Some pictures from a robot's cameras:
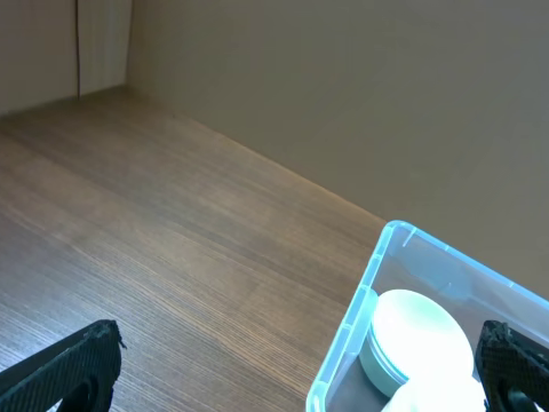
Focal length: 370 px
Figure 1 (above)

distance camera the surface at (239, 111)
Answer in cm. 69.2
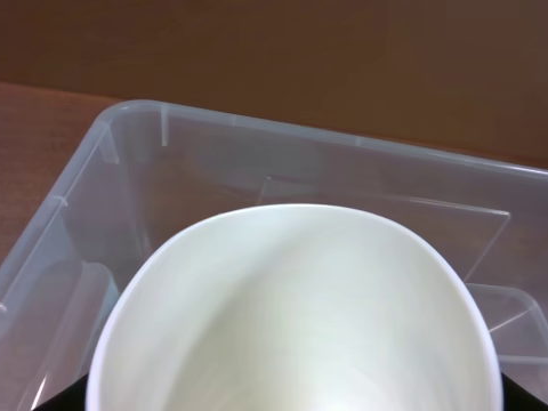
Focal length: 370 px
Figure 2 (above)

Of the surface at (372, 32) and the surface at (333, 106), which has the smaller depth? surface at (372, 32)
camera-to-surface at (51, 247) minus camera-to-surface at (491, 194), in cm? -10.0
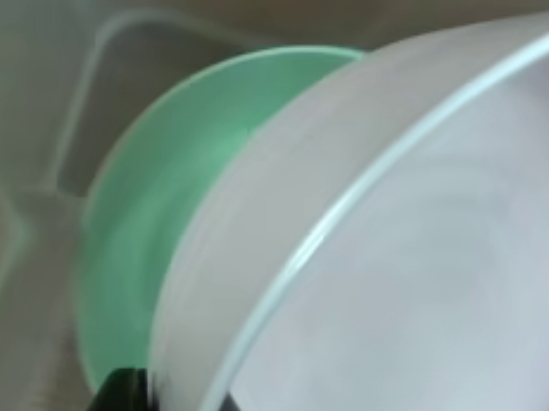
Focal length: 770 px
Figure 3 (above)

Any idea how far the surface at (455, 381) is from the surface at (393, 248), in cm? 3.1
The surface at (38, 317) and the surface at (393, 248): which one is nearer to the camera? surface at (393, 248)
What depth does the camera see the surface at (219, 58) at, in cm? 25.2
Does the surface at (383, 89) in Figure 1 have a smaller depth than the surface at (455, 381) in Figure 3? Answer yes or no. No.
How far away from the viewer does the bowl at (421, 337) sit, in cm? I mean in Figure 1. 38.4
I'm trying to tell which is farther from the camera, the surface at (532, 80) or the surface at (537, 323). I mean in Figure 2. surface at (532, 80)
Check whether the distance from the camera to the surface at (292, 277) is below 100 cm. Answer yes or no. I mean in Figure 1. Yes.
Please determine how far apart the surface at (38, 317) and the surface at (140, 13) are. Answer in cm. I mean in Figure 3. 10.3
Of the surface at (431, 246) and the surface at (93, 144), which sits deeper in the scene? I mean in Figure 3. surface at (93, 144)
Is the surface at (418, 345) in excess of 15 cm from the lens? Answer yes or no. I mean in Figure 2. No.
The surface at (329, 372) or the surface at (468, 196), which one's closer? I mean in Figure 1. surface at (329, 372)
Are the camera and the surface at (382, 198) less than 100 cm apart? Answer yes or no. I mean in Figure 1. Yes.
